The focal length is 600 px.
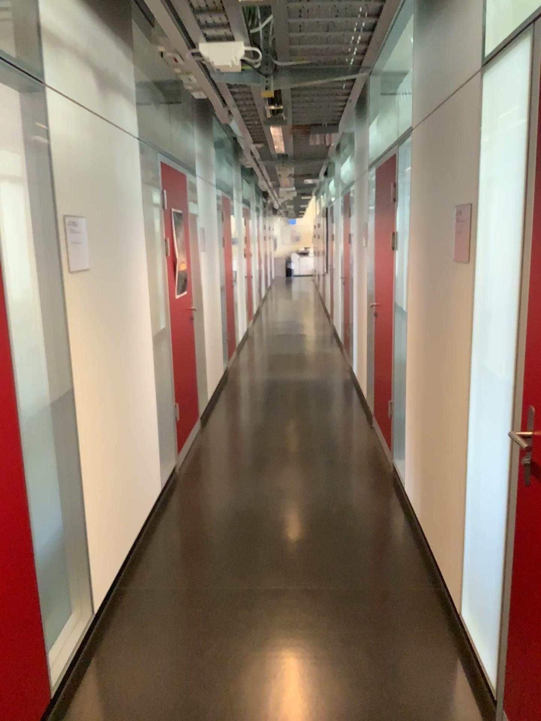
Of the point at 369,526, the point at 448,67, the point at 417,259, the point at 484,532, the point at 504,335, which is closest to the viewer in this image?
the point at 504,335

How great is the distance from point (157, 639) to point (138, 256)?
195 cm

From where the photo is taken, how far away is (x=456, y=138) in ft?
7.68

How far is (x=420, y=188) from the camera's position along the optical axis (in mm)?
3068

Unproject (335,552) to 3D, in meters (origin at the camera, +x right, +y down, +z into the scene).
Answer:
(0.34, 1.02, 3.10)

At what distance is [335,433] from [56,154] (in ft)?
10.7

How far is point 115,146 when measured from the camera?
292cm

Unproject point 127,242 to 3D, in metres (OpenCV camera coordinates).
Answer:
(-0.73, -0.57, 3.10)

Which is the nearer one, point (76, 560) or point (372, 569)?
point (76, 560)

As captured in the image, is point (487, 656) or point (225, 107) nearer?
point (487, 656)

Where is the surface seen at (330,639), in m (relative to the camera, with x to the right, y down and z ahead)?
(0.24, 1.15, 2.43)

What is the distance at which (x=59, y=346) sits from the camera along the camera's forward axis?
2.24 meters

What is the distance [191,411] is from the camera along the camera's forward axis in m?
4.88

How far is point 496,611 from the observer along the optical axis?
199 centimetres

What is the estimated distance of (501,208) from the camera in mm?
1855

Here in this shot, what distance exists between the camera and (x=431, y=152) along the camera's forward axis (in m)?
2.81

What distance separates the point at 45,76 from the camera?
6.95 ft

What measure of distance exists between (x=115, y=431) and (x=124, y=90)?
170 centimetres

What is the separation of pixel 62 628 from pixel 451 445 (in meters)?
1.70

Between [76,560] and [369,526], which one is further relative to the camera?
[369,526]

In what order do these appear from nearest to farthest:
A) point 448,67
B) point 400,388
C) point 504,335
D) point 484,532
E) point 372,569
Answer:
point 504,335 < point 484,532 < point 448,67 < point 372,569 < point 400,388

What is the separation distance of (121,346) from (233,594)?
128cm

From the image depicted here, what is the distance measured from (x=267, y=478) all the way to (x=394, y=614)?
1597 millimetres
